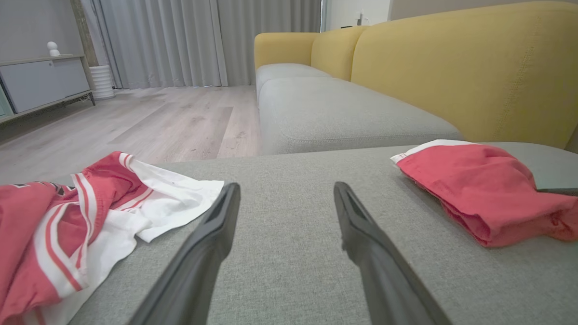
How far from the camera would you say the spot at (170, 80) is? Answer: 3.337 metres
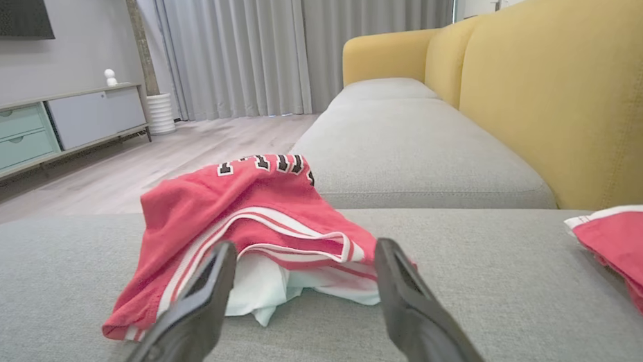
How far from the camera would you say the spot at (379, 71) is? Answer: 2.764 metres
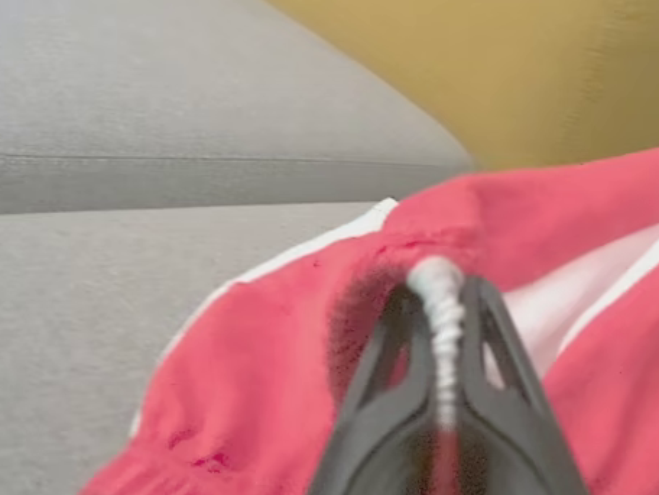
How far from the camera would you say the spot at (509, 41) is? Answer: 0.777 metres
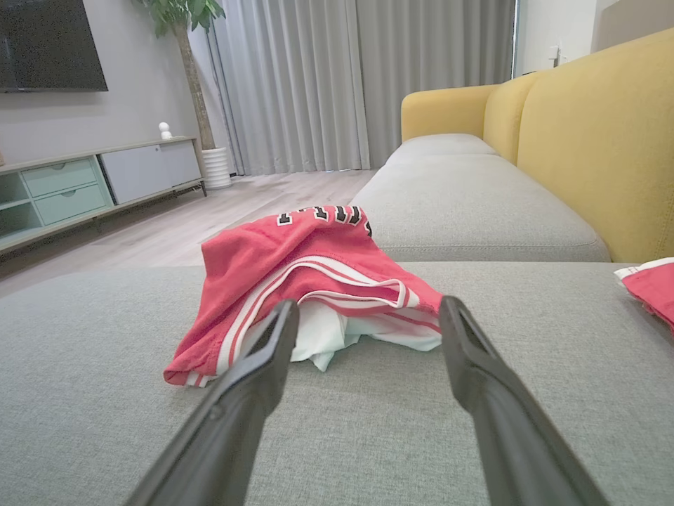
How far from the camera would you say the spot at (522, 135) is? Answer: 1.381 metres
